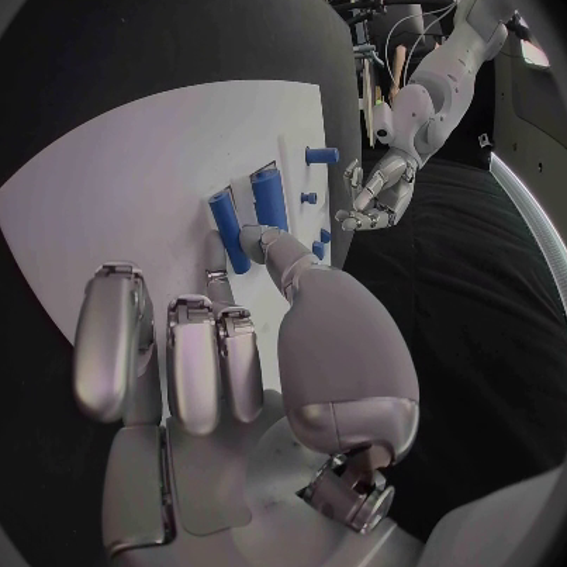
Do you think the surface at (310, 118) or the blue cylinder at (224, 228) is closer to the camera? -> blue cylinder at (224, 228)
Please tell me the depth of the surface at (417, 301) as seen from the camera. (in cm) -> 78.2
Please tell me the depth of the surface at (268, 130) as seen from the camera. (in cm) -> 17.0
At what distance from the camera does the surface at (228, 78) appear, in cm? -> 11.9
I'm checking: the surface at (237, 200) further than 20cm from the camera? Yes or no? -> no
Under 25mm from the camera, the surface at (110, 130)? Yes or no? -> no
